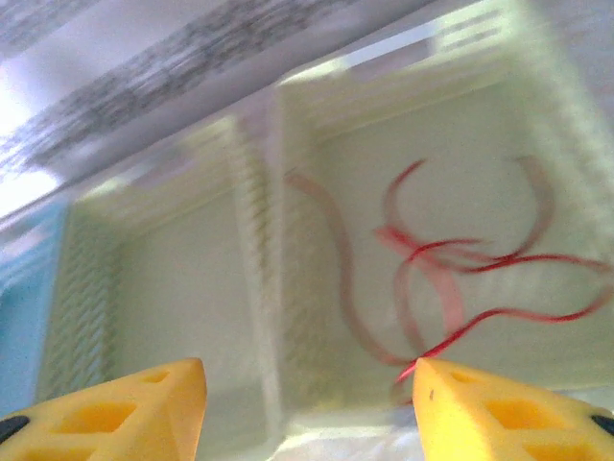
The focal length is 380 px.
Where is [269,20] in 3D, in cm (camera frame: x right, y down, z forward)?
(-4.5, -25.2, 44.2)

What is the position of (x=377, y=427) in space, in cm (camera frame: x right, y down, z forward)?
(3.5, 9.7, 18.8)

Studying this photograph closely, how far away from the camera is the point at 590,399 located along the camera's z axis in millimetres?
213

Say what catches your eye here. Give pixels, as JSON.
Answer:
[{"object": "red cables", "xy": [451, 254]}]

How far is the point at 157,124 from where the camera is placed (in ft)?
1.755

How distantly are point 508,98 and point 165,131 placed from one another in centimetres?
44.1

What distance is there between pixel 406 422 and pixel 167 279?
0.981 feet

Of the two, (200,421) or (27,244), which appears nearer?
(200,421)

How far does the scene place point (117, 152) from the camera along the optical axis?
1.846 feet

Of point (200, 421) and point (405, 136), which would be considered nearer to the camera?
point (200, 421)

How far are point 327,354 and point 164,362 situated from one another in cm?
16.8

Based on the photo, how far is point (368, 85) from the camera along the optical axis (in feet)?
1.132

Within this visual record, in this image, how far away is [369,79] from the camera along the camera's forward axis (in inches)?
13.37

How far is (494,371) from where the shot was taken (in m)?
0.247

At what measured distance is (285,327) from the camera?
240 millimetres

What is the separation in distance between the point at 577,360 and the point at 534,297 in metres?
0.045

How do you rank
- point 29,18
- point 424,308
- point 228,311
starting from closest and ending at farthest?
point 424,308 → point 228,311 → point 29,18

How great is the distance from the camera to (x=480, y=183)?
0.308 m
